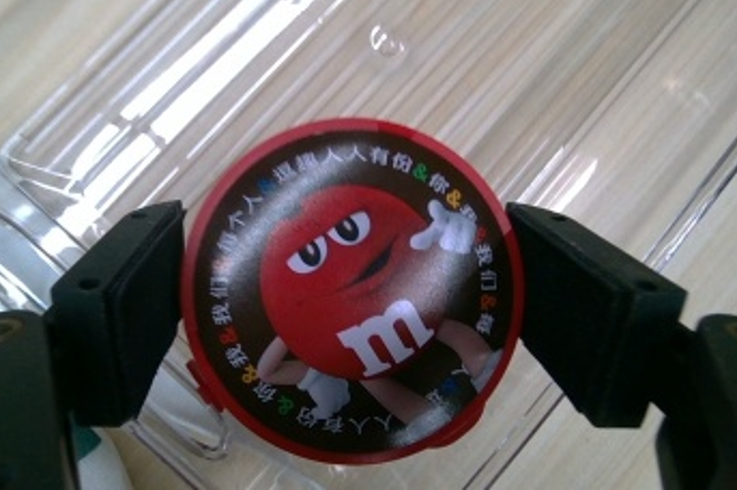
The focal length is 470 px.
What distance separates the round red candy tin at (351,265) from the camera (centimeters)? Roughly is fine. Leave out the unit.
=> 7
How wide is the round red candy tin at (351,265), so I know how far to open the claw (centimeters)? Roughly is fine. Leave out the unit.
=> 5
